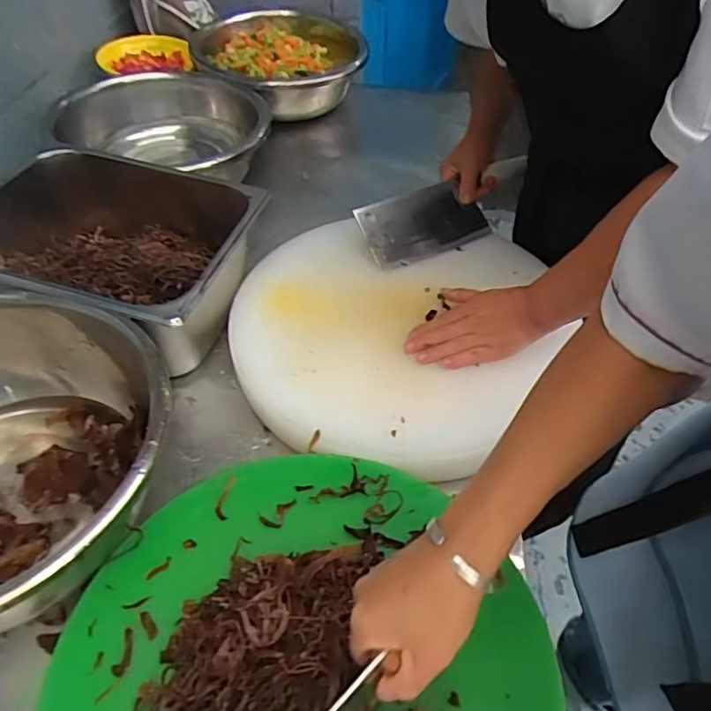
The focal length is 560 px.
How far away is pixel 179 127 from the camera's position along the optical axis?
1023 mm

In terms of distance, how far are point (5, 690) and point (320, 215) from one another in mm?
748

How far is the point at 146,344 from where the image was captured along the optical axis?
0.558 m

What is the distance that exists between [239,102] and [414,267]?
0.508 m

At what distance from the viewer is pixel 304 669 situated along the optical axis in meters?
0.403

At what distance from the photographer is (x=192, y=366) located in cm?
70.3

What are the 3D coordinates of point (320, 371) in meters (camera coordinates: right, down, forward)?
(-0.041, 0.019, 0.651)

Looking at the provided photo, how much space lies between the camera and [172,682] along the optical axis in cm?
41.0

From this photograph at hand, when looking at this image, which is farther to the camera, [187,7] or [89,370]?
[187,7]

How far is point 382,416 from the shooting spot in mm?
605

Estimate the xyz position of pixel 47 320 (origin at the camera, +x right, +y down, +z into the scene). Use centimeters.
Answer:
(-33.3, -3.8, 60.1)

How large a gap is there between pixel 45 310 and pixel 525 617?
556mm

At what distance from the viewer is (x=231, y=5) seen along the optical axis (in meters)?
1.597

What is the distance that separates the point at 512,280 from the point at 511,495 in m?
0.488

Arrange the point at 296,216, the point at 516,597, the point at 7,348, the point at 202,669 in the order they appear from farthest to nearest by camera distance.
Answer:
1. the point at 296,216
2. the point at 7,348
3. the point at 516,597
4. the point at 202,669

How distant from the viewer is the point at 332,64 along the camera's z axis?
112.5 cm

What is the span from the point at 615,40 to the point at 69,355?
2.042 ft

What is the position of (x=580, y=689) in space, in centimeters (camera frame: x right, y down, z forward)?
(31.5, 46.9, 78.1)

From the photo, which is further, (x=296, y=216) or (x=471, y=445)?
(x=296, y=216)

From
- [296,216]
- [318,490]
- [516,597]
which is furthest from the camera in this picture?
[296,216]

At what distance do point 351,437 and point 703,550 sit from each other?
12.85 inches

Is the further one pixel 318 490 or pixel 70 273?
pixel 70 273

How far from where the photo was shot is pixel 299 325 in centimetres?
68.8
